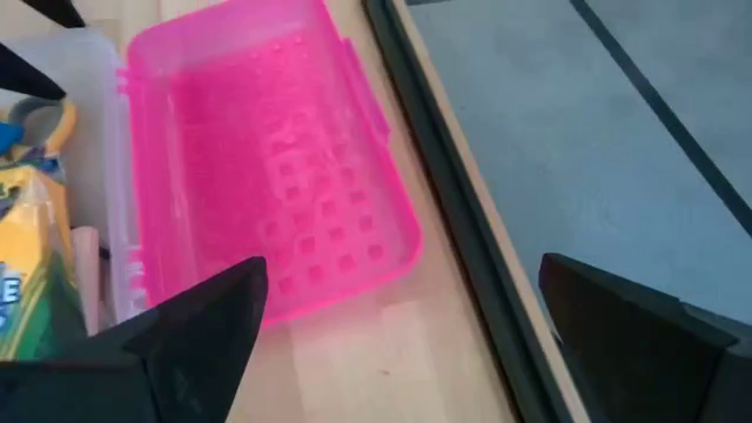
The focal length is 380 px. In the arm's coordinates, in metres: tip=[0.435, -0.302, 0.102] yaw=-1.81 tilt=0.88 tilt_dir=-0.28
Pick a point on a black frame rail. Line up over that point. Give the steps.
Black frame rail: pixel (457, 235)
Spot straight below the gripper: (385, 344)
Offset right in the image ≈ 0.040 m
Offset up in the image ≈ 0.056 m
Image right, in the arm's axes = (cos(yaw), sin(yaw)) = (cos(-1.81), sin(-1.81)) = (-0.237, -0.972)
Image up, in the arm's axes = (-sin(yaw), cos(yaw)) = (0.972, -0.237)
Move = offset right × image right + offset up × image up = 0.040 × (-0.237, -0.972) + 0.056 × (0.972, -0.237) = (0.045, -0.052) m
Target = tip + move = (0.435, -0.302) + (0.045, -0.052) = (0.480, -0.354) m
Distance to move = √(0.045² + (-0.052)²) = 0.069 m
Lined up to begin with (within 0.02 m)? 0.069 ≥ 0.02, so no
